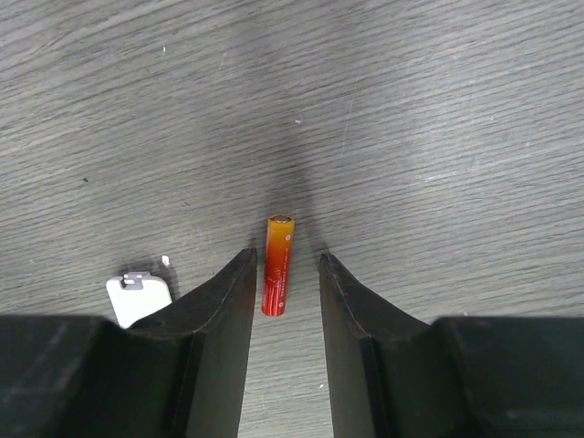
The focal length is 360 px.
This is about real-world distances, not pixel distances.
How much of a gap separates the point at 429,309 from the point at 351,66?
0.106 meters

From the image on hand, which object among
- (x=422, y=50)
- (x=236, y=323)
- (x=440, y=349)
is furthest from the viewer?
(x=422, y=50)

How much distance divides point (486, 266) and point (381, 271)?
0.142 ft

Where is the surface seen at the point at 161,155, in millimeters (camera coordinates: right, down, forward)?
(-51, -24, 137)

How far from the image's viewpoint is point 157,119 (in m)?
0.133

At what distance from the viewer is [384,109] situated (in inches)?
5.03

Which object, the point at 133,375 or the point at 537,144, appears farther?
the point at 537,144

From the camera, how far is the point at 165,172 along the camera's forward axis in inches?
5.50

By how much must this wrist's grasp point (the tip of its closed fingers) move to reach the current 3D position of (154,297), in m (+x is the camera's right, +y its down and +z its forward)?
(-0.056, 0.015, 0.002)

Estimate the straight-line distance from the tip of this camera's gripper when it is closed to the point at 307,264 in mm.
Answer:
9

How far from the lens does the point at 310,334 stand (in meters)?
0.164

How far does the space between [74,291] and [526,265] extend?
19.8cm

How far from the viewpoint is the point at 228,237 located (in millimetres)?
148

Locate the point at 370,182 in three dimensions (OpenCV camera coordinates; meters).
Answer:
(0.029, -0.014, 0.137)

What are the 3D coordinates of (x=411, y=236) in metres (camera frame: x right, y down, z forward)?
(0.048, 0.007, 0.145)

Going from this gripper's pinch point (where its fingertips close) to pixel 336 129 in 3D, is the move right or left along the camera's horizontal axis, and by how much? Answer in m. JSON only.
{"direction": "right", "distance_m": 0.019}

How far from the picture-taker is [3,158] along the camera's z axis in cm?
14.1

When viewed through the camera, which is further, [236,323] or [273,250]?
[273,250]

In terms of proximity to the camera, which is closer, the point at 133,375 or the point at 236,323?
the point at 133,375

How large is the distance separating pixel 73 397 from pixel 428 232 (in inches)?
5.30

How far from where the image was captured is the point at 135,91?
129mm

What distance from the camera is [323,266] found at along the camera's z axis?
128 millimetres

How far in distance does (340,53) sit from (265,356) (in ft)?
0.440

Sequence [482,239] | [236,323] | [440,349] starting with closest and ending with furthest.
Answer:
[440,349] → [236,323] → [482,239]

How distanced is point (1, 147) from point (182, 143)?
0.073 metres

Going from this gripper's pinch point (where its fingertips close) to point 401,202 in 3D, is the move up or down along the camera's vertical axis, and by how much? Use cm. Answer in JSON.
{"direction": "up", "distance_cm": 2.4}

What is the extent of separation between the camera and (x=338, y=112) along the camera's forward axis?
12.9 cm
